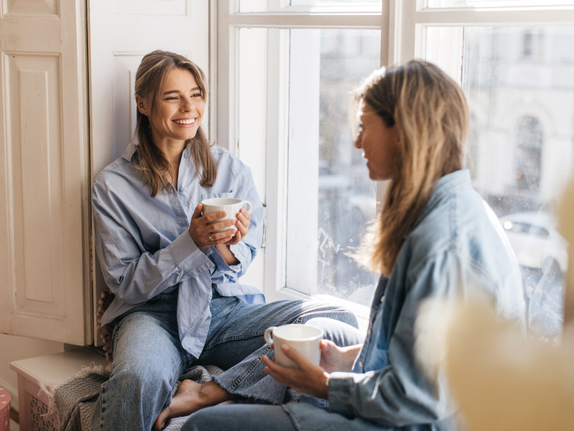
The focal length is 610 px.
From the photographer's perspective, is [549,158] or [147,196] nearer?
[549,158]

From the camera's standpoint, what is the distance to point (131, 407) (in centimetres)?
151

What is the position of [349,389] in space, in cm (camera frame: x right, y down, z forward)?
(11, 31, 109)

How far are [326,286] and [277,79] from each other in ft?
2.57

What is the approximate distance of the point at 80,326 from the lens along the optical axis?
2.04m

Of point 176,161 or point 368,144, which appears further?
point 176,161

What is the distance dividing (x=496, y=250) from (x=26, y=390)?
1.67 meters

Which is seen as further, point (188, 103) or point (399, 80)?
point (188, 103)

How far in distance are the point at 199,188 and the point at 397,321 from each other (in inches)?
43.0

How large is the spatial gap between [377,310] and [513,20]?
2.64ft

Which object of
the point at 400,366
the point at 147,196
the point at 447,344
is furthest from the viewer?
the point at 147,196

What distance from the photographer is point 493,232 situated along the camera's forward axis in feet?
3.48

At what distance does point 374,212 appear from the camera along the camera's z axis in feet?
6.53

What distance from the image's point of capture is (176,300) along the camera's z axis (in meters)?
1.88

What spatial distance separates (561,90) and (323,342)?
2.62ft

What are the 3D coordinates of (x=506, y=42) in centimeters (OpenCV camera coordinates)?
(55, -43, 153)

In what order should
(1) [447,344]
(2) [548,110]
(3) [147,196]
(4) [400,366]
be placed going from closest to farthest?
(1) [447,344] < (4) [400,366] < (2) [548,110] < (3) [147,196]

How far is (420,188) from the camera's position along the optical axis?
1095mm

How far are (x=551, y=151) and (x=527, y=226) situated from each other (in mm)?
195

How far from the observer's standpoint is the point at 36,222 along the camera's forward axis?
200 centimetres

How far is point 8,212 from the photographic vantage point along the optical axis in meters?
2.01

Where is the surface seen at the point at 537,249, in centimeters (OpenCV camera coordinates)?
(61, 8, 151)

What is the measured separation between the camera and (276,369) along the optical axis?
1.20 m
